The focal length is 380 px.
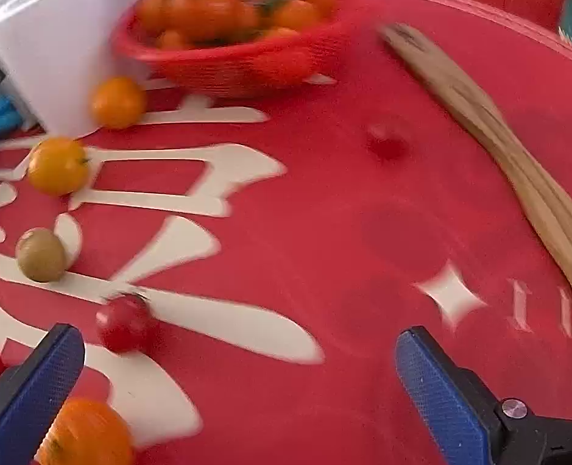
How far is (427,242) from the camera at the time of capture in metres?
0.155

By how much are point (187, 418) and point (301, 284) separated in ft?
0.227

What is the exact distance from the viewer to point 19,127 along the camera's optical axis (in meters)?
0.244

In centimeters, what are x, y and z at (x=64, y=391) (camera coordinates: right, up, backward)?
(-6.2, -4.7, -8.9)

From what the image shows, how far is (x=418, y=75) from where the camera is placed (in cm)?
21.2

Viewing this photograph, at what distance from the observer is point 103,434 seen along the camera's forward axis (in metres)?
0.102

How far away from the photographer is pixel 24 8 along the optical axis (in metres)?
0.146

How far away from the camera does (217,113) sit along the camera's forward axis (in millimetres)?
215

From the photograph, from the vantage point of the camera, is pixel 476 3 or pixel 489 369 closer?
pixel 489 369

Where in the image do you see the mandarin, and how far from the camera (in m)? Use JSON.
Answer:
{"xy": [88, 443], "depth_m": 0.098}

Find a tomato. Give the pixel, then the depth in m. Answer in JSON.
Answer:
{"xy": [125, 322], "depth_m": 0.131}

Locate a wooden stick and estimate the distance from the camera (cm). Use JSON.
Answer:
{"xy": [557, 217], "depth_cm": 14.4}

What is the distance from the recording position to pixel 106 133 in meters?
0.220

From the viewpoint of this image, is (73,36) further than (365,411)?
Yes

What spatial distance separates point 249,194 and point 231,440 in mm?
111

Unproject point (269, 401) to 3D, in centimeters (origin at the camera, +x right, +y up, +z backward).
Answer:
(-0.5, -6.1, -12.7)

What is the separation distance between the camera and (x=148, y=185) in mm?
189

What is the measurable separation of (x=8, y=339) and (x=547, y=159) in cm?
30.3

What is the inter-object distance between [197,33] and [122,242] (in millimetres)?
125

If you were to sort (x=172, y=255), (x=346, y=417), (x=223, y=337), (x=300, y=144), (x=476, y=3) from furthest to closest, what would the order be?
(x=476, y=3) > (x=300, y=144) > (x=172, y=255) > (x=223, y=337) > (x=346, y=417)
